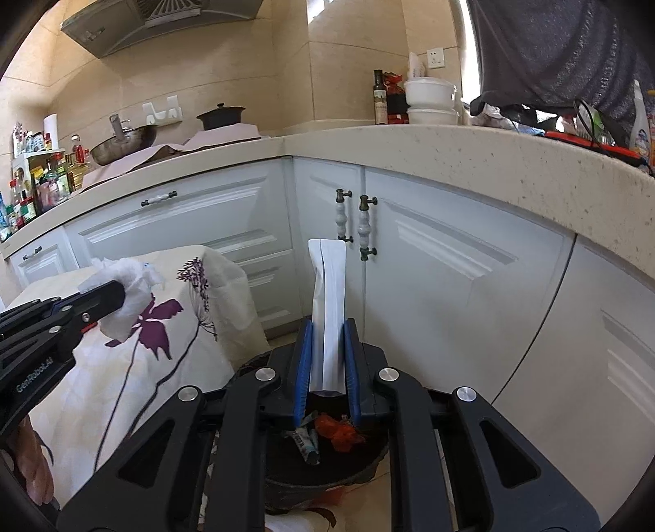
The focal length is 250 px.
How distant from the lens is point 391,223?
1.245ft

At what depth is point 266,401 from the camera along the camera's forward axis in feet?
0.220

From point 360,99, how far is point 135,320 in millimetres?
929

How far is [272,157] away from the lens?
69.1 cm

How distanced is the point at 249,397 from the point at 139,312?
303 mm

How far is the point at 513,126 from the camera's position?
19.71 inches

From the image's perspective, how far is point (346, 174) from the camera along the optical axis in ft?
1.483

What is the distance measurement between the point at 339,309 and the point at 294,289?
833 mm

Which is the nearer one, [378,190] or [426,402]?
[426,402]

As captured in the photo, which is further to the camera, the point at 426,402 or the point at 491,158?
the point at 491,158

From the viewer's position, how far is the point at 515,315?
20.7cm

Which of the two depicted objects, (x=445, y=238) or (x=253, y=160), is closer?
(x=445, y=238)

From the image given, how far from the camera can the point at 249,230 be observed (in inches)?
30.24

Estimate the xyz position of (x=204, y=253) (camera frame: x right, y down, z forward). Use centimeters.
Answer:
(-22.6, -2.0, 41.9)

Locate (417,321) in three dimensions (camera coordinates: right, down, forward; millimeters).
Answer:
(141, 91, 375)

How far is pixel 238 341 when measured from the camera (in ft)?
1.746

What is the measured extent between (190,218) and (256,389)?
73.4cm

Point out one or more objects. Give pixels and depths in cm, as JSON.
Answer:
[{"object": "flat white wrapper", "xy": [327, 295], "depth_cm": 13.0}]
